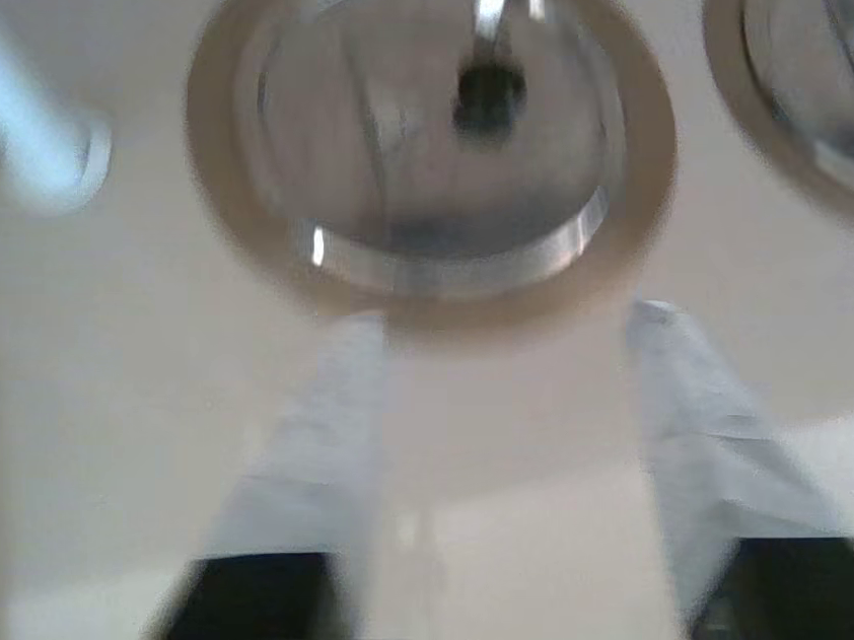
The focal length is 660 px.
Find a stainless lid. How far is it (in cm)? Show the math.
Pixel: (431, 136)
Edge pixels: (243, 143), (622, 143)
Span in pixels = 622 - 243 = 379 px
Actual span: about 24.1 cm
Distance = focal length * actual span / span in pixels = 660 * 24.1 / 379 = 42.0 cm
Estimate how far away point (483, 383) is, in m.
0.383
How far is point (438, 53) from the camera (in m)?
0.435
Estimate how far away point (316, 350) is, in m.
0.371
